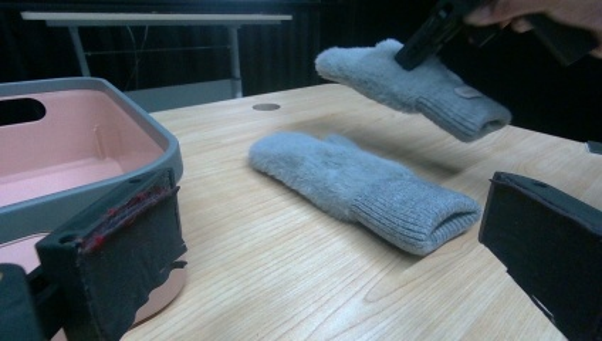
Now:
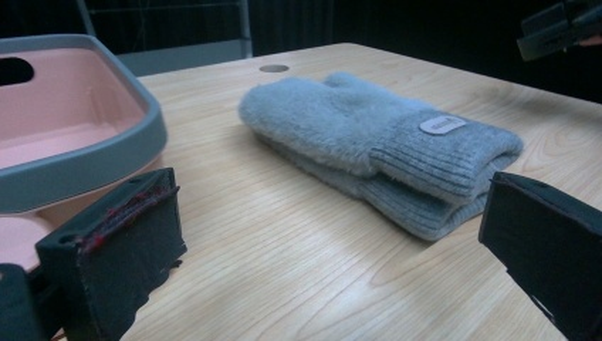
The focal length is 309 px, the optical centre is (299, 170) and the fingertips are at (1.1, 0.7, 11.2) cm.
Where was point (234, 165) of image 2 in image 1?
[234, 196]
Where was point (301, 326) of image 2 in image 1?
[304, 339]
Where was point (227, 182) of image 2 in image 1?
[228, 211]
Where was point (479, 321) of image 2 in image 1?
[463, 331]
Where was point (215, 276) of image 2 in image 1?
[220, 297]
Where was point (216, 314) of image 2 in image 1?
[223, 331]
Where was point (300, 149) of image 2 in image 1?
[297, 188]
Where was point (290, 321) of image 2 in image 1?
[293, 336]
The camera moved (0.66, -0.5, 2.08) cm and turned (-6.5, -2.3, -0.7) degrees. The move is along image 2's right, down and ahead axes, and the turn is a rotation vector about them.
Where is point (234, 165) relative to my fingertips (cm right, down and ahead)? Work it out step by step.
Match in image 1: (234, 196)
Lens distortion: small, but the parallax is too slight for a reliable depth
Depth by eye ≈ 26.5 cm
Right of the camera = (x - centre x) * depth / focal length = (234 - 299) * 26.5 / 309 = -5.6 cm
Down from the camera = (y - centre y) * depth / focal length = (165 - 170) * 26.5 / 309 = -0.4 cm
Offset = (right, down, depth) - fingertips = (-5.6, -0.4, 26.5) - (1.1, 0.7, 11.2) = (-6.7, -1.1, 15.3) cm
Would the fingertips close on that exact spot? no
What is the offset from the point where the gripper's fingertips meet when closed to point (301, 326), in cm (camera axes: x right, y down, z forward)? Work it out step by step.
Match in image 1: (304, 339)
Lens distortion: small
Corrected for the turn = (304, 339) rotated by (6.5, 2.3, 0.7) degrees = (314, 296)
Shift in y = 296 - 326 = -30 px
Pixels from centre = 296 - 170 = 126 px
Depth = (focal length * move down - pixels from centre * move ahead) / shift = (309 * (-0.5) - 126 * 2.08) / (-30) = (-154.5 - 262.08) / (-30) = -416.58 / (-30) = 13.9 cm
Right of the camera = (x - centre x) * depth / focal length = (301 - 299) * 13.9 / 309 = 0.1 cm
Down from the camera = (y - centre y) * depth / focal length = (326 - 170) * 13.9 / 309 = 7.0 cm
Offset = (right, down, depth) - fingertips = (0.1, 7.0, 13.9) - (1.1, 0.7, 11.2) = (-1.0, 6.3, 2.7) cm
Would the fingertips close on that exact spot? no
